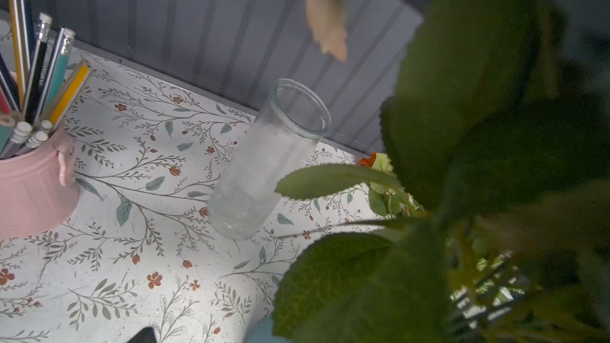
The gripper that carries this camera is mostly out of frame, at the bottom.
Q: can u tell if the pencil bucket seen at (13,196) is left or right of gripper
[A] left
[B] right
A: A
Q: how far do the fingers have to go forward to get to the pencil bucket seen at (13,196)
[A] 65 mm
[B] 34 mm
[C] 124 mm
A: C
